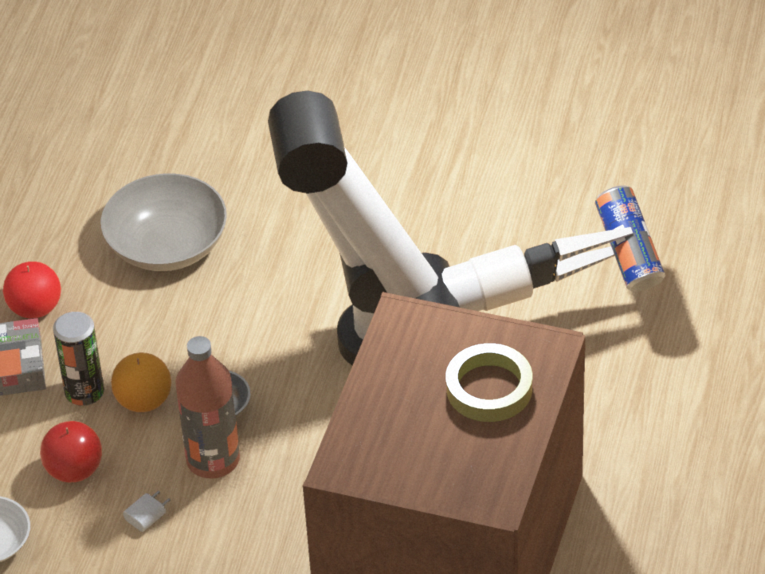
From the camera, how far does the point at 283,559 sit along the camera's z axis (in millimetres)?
3706

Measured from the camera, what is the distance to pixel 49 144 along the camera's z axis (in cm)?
423.0

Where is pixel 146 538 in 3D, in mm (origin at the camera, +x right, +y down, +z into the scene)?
(-299, 318, 3737)

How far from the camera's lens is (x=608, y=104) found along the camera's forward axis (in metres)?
4.243

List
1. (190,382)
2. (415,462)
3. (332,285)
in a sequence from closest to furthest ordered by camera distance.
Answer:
1. (415,462)
2. (190,382)
3. (332,285)

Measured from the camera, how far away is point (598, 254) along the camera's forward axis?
389.8cm

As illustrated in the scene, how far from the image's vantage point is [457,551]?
344.1 centimetres

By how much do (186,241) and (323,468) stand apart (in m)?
0.714

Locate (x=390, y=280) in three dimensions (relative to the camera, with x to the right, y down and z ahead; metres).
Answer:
(0.011, -0.009, 3.776)

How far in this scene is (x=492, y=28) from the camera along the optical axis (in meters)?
4.362

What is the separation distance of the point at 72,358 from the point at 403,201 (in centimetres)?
57.0

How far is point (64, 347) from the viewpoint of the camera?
12.481 ft

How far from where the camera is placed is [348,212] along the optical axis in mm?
3693

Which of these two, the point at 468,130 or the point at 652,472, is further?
the point at 468,130

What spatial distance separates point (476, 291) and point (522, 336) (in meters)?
0.249

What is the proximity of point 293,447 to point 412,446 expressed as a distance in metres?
0.386

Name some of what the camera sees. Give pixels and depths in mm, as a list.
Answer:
- bottle (207, 412): 3704 mm
- bowl (164, 221): 4110 mm

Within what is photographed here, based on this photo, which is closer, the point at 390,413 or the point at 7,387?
the point at 390,413
